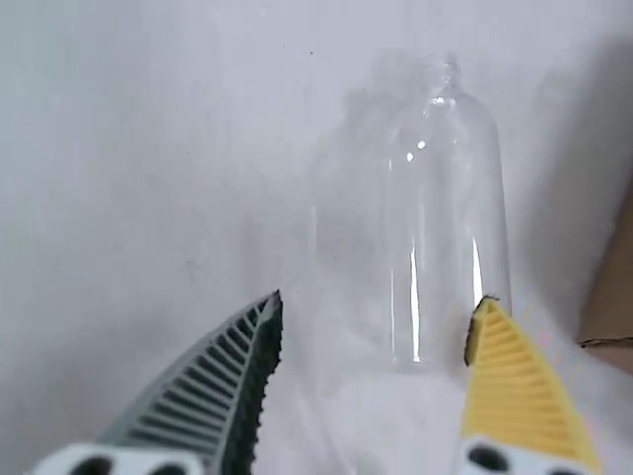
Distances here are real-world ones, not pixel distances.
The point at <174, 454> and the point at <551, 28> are 22 cm apart.
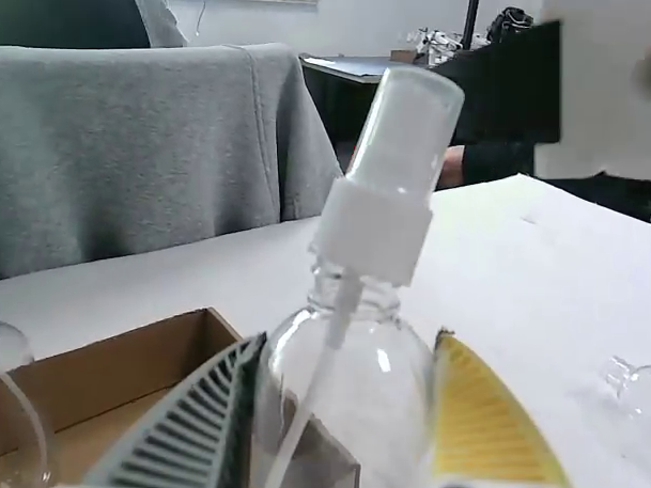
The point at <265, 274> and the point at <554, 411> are 27 cm apart.
